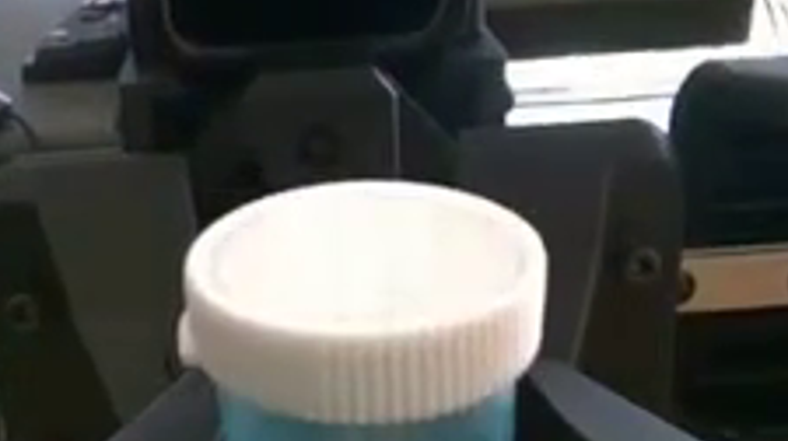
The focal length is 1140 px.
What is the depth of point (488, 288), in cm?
8.4
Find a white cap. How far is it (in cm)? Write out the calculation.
Location: (358, 281)
Opposite edges: (187, 302), (541, 302)
Size in pixels = 541 − 187 = 354 px
Actual size ≈ 2.6 cm
Depth = focal length × actual size / size in pixels = 1140 × 2.6 / 354 = 8.4 cm
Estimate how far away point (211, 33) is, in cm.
16.5
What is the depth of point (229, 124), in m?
0.165
